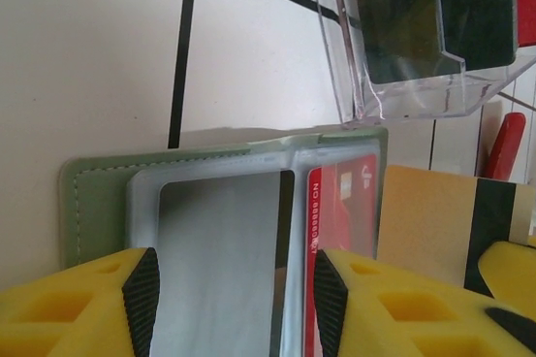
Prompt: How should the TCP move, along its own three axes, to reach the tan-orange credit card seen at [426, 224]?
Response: In the end effector's own frame, reaching the tan-orange credit card seen at [426, 224] takes a move of 84 mm right, 40 mm down and 62 mm forward.

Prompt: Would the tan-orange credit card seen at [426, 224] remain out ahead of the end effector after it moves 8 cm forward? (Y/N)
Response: N

